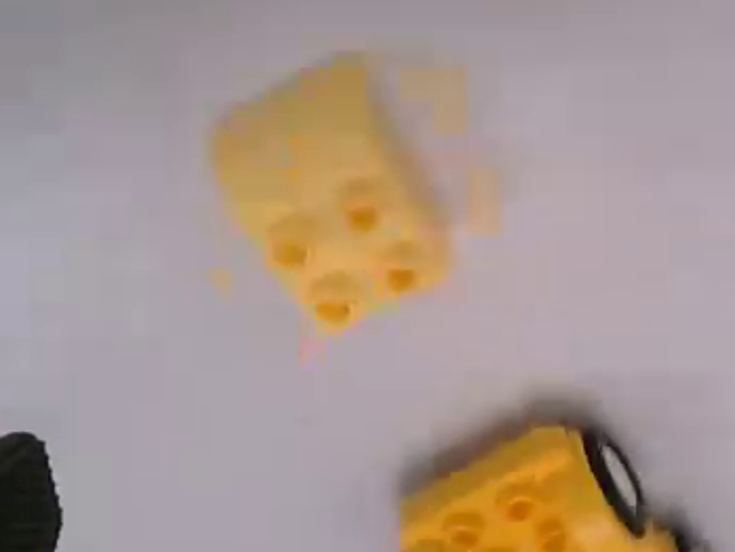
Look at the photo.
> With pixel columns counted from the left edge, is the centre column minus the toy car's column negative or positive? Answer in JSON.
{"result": "negative"}
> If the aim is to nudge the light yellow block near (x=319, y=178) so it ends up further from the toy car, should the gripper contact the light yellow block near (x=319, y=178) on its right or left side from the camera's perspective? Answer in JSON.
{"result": "right"}
